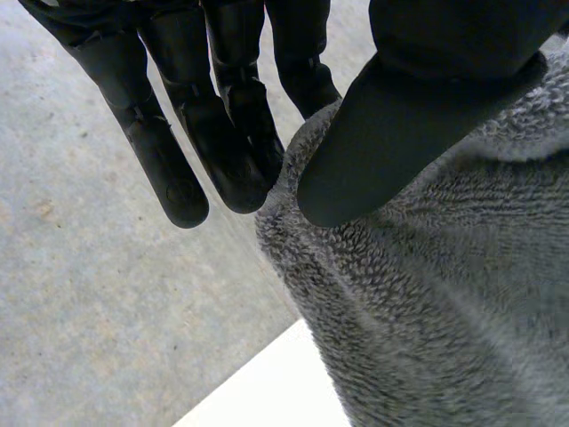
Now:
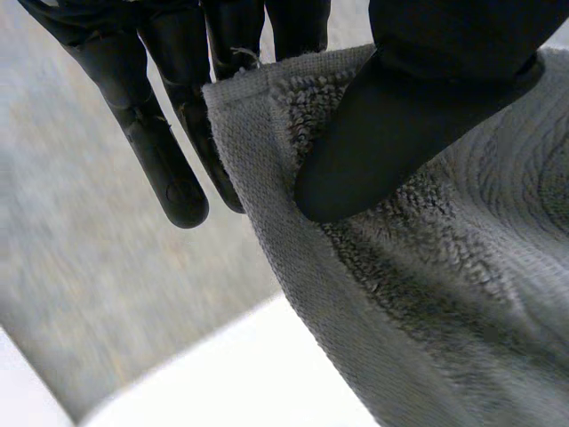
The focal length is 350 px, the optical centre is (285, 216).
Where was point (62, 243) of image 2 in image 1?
out of view
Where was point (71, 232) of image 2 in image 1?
out of view
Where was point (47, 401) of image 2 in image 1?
out of view
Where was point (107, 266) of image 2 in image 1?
[26, 387]
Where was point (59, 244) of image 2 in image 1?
out of view
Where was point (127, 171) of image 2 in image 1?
[47, 284]
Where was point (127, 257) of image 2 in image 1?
[50, 373]
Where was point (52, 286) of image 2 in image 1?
out of view
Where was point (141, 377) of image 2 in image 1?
out of view
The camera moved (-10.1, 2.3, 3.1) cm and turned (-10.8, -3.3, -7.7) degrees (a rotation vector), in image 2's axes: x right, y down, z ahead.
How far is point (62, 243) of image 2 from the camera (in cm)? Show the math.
Match in image 1: out of view, so can't triangulate
Estimated depth ≈ 52.7 cm
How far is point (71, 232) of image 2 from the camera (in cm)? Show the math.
Match in image 1: out of view, so can't triangulate
Estimated depth ≈ 52.9 cm
